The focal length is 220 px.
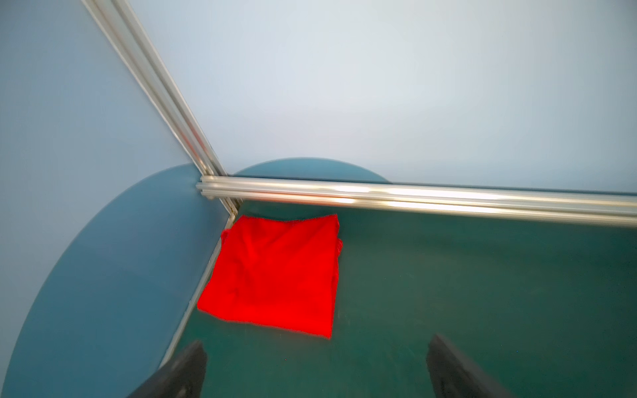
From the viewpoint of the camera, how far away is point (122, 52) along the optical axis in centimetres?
30.5

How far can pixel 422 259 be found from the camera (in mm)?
394

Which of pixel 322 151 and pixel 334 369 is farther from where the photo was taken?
pixel 322 151

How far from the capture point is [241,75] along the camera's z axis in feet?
1.07

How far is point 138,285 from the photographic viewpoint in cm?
35.7

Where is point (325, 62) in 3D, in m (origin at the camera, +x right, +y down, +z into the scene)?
(0.012, -0.175, 0.292)

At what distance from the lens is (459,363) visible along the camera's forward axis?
0.241 feet

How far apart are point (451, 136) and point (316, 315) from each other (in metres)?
0.33

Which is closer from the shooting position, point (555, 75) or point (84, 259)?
point (555, 75)

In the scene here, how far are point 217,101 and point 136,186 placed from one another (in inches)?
7.03

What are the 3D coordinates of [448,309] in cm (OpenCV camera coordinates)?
(20.5, 15.2, 34.6)

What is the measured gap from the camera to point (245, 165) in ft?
1.55

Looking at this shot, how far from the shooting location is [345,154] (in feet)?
1.33

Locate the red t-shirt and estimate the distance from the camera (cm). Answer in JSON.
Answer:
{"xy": [275, 275], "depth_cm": 39.4}

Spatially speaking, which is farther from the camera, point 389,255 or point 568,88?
point 389,255

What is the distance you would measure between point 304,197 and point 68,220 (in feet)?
1.05

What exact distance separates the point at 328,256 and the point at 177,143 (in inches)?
13.28

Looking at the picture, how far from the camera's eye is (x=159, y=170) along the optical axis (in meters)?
0.38
